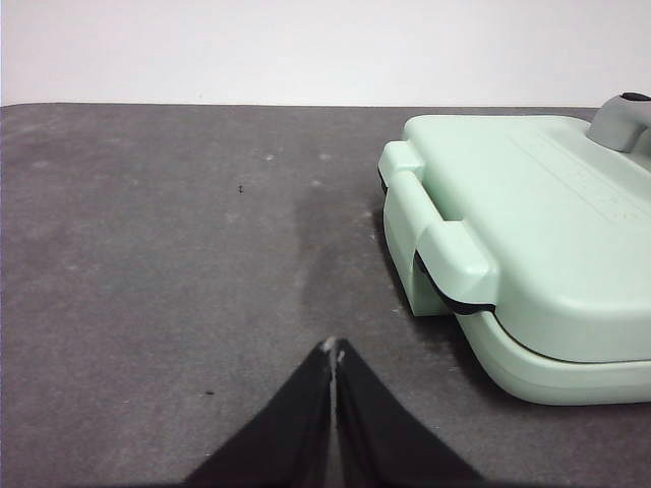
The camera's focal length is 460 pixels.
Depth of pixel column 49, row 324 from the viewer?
It's 11.2in away.
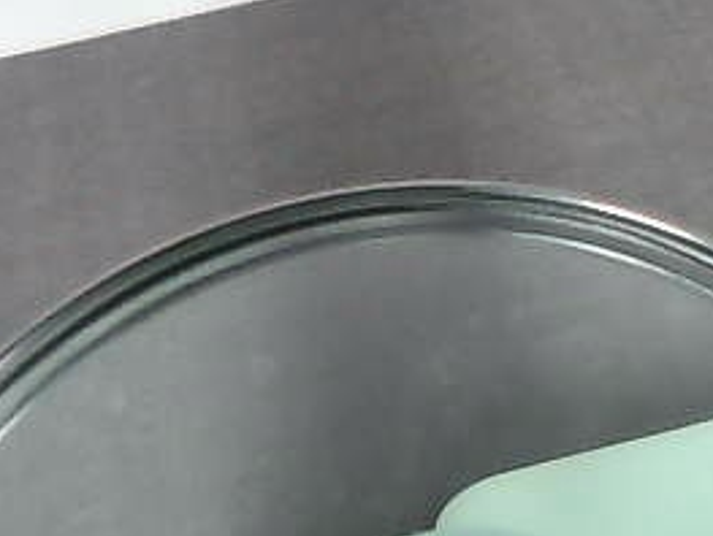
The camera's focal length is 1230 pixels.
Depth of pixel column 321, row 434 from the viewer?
It's 19.8in away.
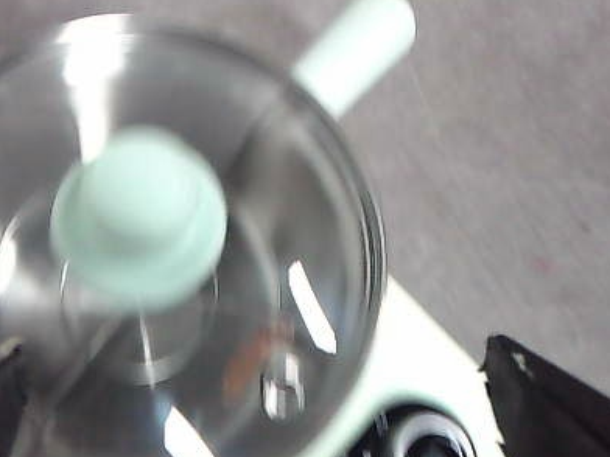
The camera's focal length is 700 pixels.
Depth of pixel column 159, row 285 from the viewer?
It's 7.6in away.
